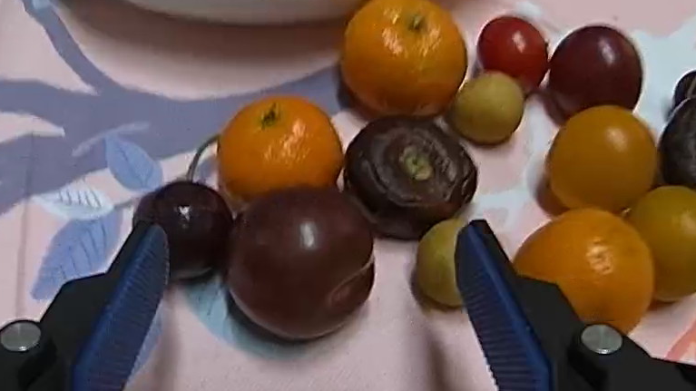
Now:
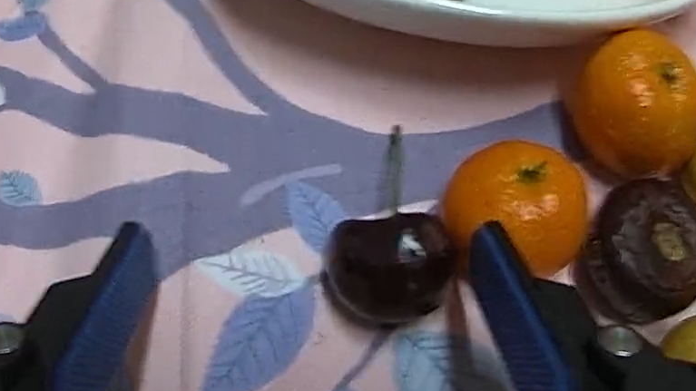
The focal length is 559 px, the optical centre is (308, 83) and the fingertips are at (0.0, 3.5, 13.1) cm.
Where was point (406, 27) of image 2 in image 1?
[209, 16]
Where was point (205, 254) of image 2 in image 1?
[42, 191]
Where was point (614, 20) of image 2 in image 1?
out of view
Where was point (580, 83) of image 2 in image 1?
[344, 42]
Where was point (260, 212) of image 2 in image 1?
[86, 160]
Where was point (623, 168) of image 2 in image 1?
[386, 108]
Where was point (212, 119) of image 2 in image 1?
[57, 97]
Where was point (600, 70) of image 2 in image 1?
[355, 28]
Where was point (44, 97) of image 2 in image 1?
out of view
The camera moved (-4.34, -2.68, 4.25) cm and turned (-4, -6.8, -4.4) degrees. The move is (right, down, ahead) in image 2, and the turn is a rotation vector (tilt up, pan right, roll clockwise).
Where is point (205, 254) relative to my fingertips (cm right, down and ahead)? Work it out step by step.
Match in image 1: (42, 191)
Lens distortion: significant, but it mostly cancels in the depth
Without the rotation = (42, 191) rotated by (4, 6.8, 4.4) degrees = (116, 130)
Parallax in y = 130 − 254 = -124 px
Pixels from centre = 130 − 83 = 47 px
Depth = (focal length × move down − pixels from centre × move ahead) / parallax = (559 × (-2.68) − 47 × 4.25) / (-124) = (-1498.12 − 199.75) / (-124) = -1697.87 / (-124) = 13.7 cm
Right of the camera ≈ -2.6 cm
Down from the camera ≈ 4.4 cm
From the fingertips = (right, down, depth) − fingertips = (-2.6, 4.4, 13.7) − (0.0, 3.5, 13.1) = (-2.6, 0.9, 0.6) cm
If I closed now, would that point be between the fingertips? maybe
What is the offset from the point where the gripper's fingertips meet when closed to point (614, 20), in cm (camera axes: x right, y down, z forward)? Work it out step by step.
Match in image 1: out of view, so can't triangulate
Depth by eye ≈ 14.4 cm
Right of the camera ≈ 8.9 cm
Down from the camera ≈ -1.8 cm
From the fingertips = (right, down, depth) − fingertips = (8.9, -1.8, 14.4) − (0.0, 3.5, 13.1) = (8.9, -5.3, 1.3) cm
If I closed now, would that point be between the fingertips? no
